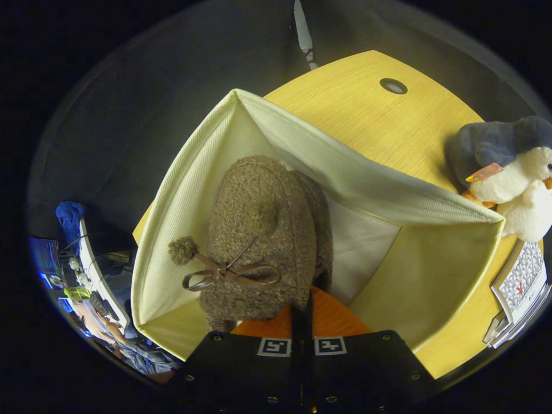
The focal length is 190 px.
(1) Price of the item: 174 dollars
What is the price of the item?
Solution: The item costs 174 dollars.
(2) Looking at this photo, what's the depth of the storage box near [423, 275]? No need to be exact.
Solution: about 110 mm
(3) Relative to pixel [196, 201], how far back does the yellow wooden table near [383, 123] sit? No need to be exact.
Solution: about 122 mm
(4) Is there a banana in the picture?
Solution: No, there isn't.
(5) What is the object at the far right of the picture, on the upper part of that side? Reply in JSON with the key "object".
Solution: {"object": "plush penguin"}
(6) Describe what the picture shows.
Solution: A wide-angle view looks down at a cream fabric bin on a wooden table, with brown fuzzy slippers inside it and a stuffed toy off to the side.
